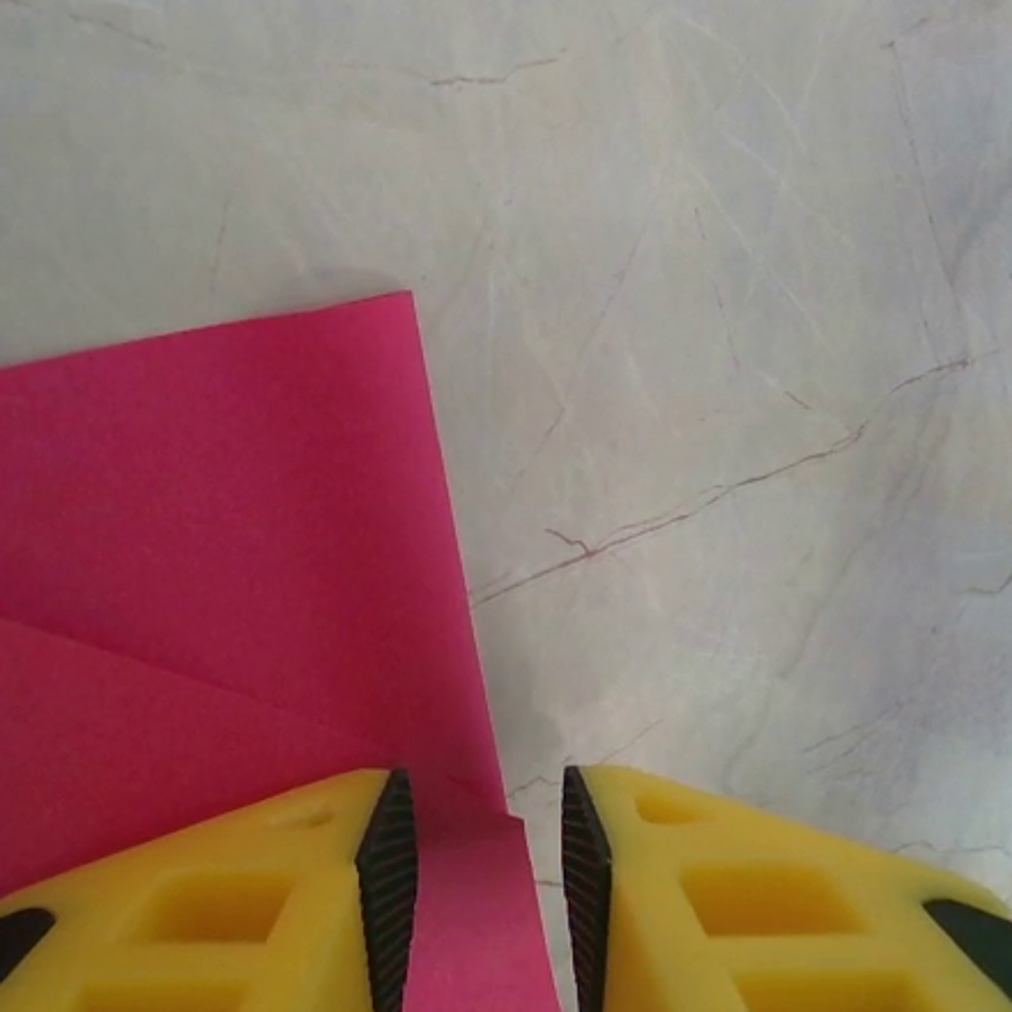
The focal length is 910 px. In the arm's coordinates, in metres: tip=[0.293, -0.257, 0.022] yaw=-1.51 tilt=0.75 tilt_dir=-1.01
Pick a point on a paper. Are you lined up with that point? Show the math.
Paper: pixel (148, 560)
Where the gripper would land if lowered vertically: (450, 793)
Offset right in the image ≈ -0.031 m
Offset up in the image ≈ 0.030 m
Image right, in the arm's axes = (cos(yaw), sin(yaw)) = (cos(-1.51), sin(-1.51)) = (0.061, -0.998)
Image up, in the arm's axes = (-sin(yaw), cos(yaw)) = (0.998, 0.061)
Move = offset right · image right + offset up · image up = -0.031 · (0.061, -0.998) + 0.030 · (0.998, 0.061) = (0.028, 0.033) m
Goal = tip + move = (0.293, -0.257) + (0.028, 0.033) = (0.321, -0.224) m
Distance to move = √(0.028² + 0.033²) = 0.043 m
Lined up (within 0.02 m)? 0.043 ≥ 0.02, so no
